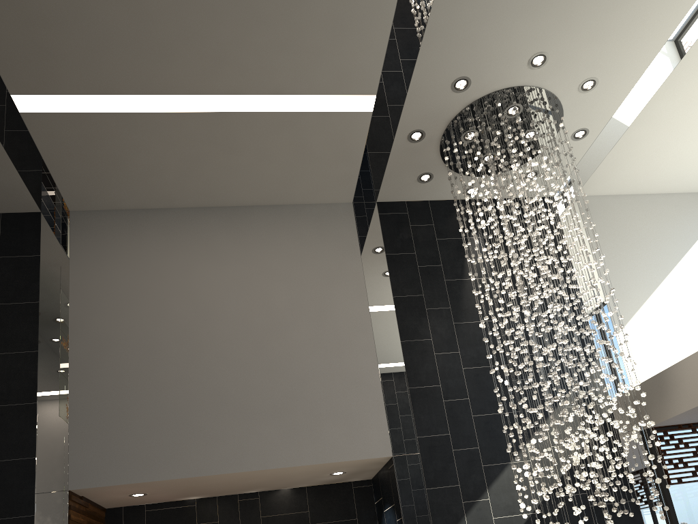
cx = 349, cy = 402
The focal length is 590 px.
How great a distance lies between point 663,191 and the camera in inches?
305

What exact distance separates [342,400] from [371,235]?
2.11m

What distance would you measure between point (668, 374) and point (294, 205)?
4573 mm

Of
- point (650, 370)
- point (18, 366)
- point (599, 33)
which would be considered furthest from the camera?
point (650, 370)

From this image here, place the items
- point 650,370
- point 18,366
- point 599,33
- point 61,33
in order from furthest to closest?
point 650,370 → point 18,366 → point 599,33 → point 61,33

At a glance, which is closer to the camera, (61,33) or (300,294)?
(61,33)

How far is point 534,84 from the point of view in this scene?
18.7 ft

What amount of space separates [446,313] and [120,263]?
3.69 meters

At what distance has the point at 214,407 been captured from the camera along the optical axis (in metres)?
6.08

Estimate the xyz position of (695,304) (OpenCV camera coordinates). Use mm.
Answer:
(4309, -1226, 7306)

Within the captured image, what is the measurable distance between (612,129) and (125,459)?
246 inches

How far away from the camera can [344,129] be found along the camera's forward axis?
234 inches

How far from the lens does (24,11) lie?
436 cm

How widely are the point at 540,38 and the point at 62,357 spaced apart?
215 inches

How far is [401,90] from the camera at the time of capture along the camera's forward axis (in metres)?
5.55

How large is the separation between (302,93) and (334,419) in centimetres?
314

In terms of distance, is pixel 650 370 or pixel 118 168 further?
pixel 650 370

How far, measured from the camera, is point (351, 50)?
505 centimetres

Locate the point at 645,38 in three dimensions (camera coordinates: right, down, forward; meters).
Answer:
(2.70, -3.32, 5.35)

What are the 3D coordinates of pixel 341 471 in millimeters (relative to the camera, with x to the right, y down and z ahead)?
(-81, 771, 6627)

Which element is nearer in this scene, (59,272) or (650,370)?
(59,272)

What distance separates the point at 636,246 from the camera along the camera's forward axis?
24.5 feet

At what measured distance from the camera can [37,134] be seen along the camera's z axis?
547 centimetres
